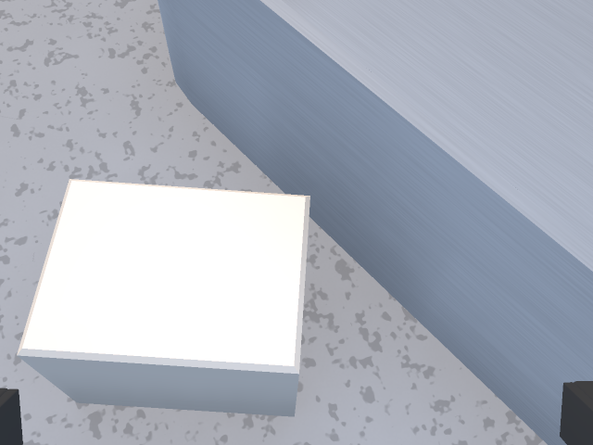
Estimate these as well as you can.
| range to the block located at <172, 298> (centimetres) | 14.7 |
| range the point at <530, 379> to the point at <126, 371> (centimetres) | 10.7 |
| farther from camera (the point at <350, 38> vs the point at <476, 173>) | point at <350, 38> |
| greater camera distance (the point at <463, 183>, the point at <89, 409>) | point at <89, 409> |
